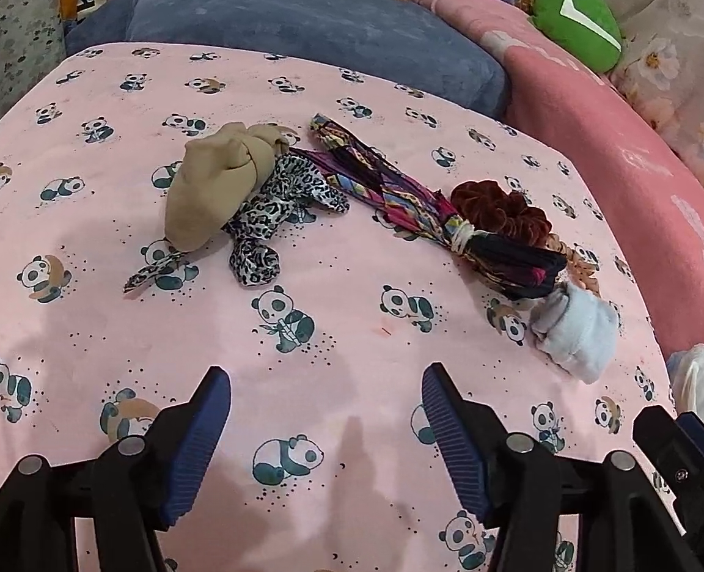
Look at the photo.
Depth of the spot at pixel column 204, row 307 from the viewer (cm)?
18.3 cm
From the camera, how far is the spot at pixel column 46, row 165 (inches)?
7.7 in
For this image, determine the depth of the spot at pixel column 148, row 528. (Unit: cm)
5.3 cm
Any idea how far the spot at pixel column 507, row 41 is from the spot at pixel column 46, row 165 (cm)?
84.5 cm
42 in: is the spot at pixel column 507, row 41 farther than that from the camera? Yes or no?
no
